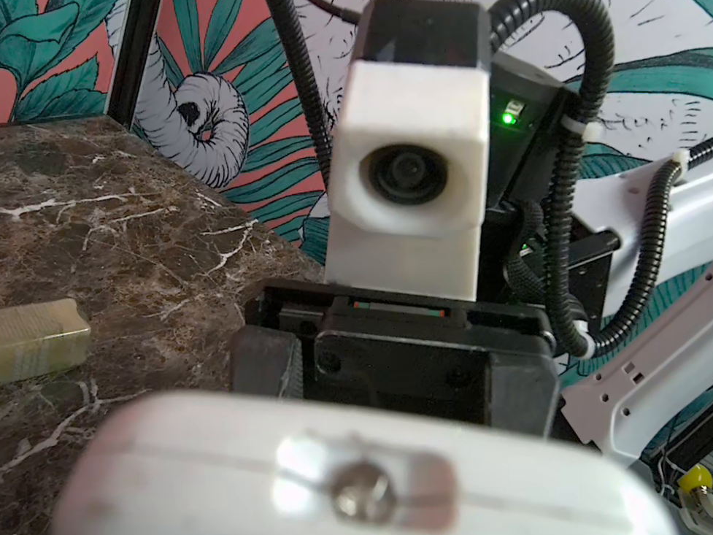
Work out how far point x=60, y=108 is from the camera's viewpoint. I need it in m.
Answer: It's roughly 0.749 m from the lens.
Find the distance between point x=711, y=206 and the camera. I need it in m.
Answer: Looks like 0.263 m.
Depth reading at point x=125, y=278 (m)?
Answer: Close to 0.529 m.
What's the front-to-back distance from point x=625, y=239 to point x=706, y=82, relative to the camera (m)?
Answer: It's 0.312 m farther away.
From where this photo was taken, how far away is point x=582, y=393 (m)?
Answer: 0.417 m, roughly.
